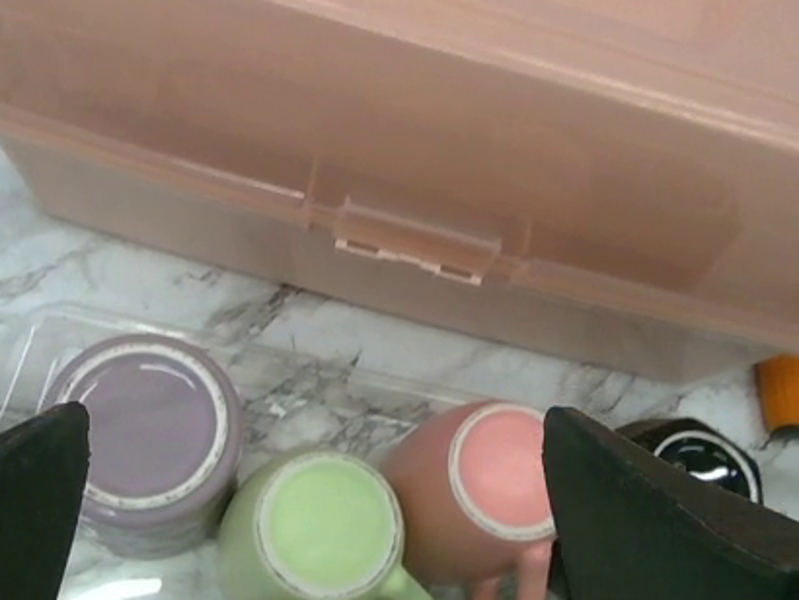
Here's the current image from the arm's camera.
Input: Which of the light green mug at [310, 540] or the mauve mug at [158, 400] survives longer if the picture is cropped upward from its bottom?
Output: The mauve mug.
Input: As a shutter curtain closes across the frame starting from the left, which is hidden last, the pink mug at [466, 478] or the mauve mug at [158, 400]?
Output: The pink mug.
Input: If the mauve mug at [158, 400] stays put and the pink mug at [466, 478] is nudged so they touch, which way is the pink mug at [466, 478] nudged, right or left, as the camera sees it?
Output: Left.
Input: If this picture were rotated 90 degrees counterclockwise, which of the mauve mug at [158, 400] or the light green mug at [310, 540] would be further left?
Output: The mauve mug.
